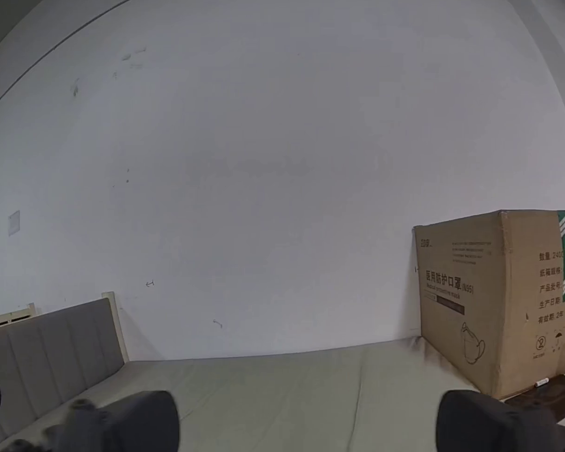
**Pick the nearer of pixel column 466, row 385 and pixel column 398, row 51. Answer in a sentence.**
From the camera's viewpoint, the closer of pixel column 466, row 385 and pixel column 398, row 51 is pixel column 466, row 385.

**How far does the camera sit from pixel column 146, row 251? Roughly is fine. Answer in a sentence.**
The distance between the lens and pixel column 146, row 251 is 121 cm.

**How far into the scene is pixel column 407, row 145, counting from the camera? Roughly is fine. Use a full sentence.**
The distance from the camera to pixel column 407, row 145 comes out to 111 cm.

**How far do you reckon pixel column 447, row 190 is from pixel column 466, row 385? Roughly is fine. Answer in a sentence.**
The distance separating pixel column 447, row 190 and pixel column 466, row 385 is roughly 86 cm.

